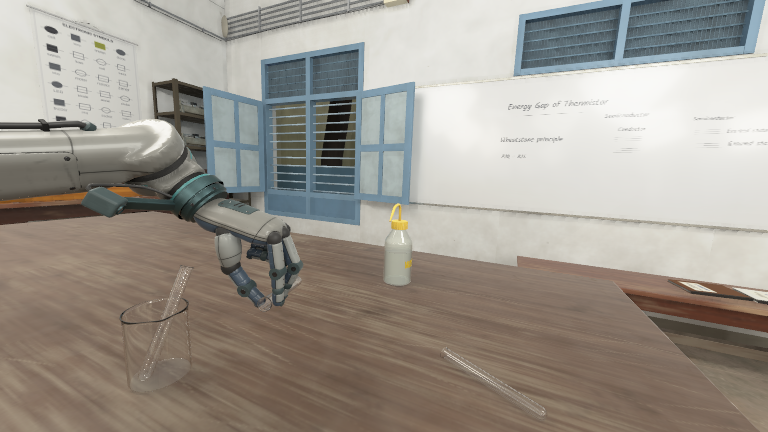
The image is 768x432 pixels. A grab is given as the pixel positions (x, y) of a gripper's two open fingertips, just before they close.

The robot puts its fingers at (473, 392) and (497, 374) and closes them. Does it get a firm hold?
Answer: Yes

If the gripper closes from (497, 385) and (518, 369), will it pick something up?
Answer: No

